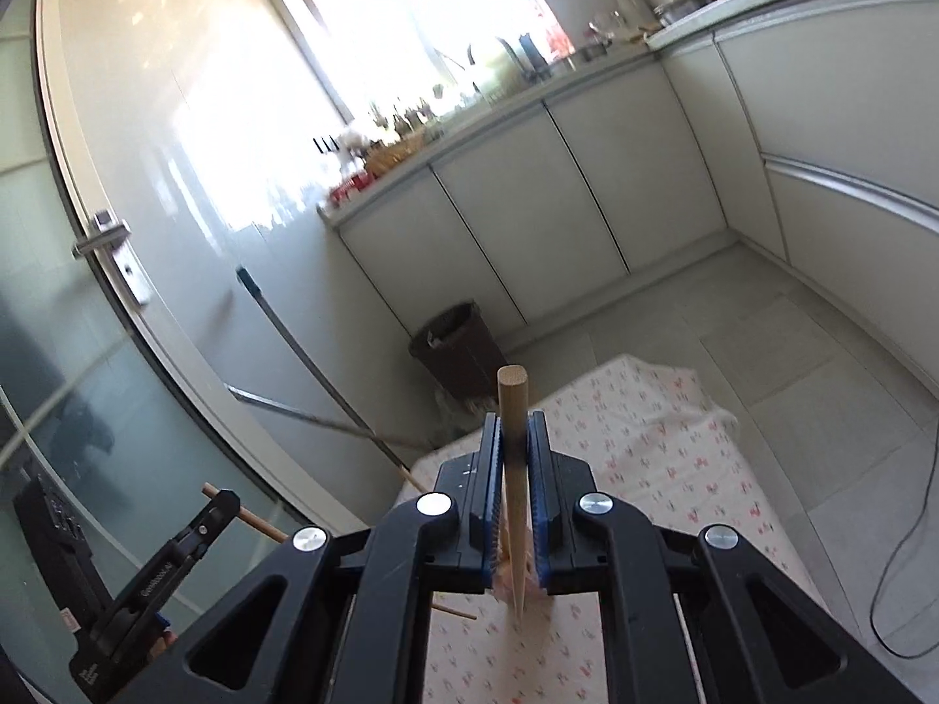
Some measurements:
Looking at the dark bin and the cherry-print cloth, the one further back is the dark bin.
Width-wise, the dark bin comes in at 22 centimeters.
